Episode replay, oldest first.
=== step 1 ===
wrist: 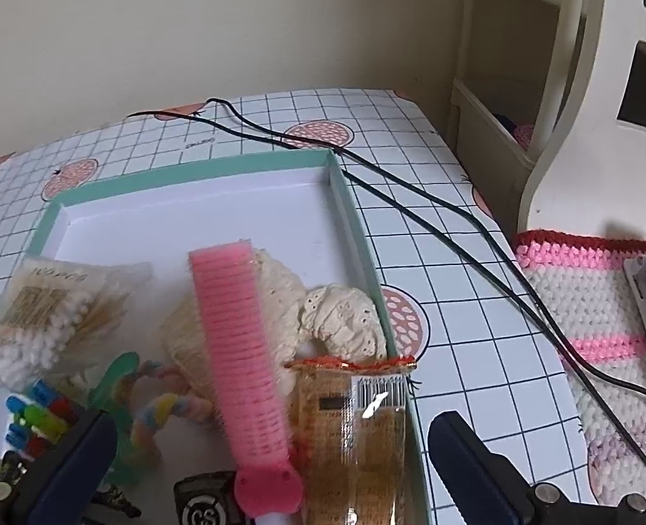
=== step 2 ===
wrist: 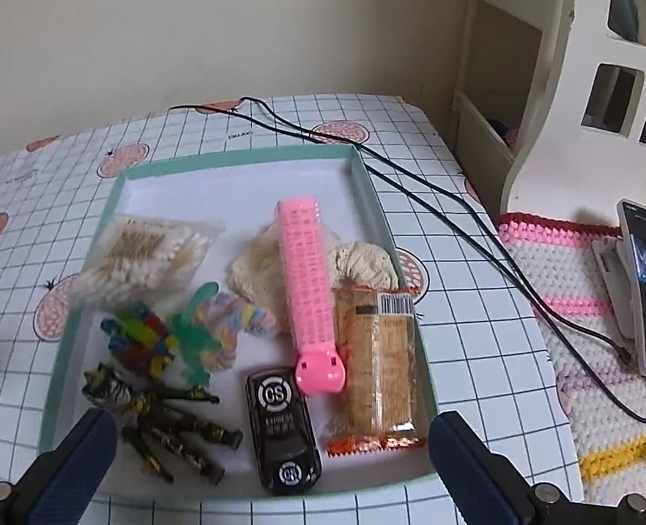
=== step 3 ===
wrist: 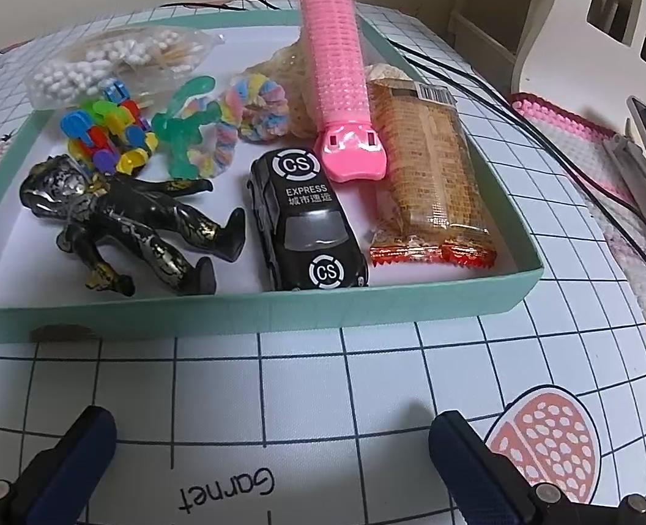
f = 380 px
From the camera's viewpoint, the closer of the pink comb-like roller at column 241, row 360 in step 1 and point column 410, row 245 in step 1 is the pink comb-like roller at column 241, row 360 in step 1.
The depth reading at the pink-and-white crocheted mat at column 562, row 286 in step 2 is 29.6 centimeters.
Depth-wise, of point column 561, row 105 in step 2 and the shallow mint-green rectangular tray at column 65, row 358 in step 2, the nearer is the shallow mint-green rectangular tray at column 65, row 358 in step 2.
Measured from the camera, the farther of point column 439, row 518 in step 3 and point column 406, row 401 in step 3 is point column 406, row 401 in step 3.
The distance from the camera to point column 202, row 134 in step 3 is 15.2 centimeters.
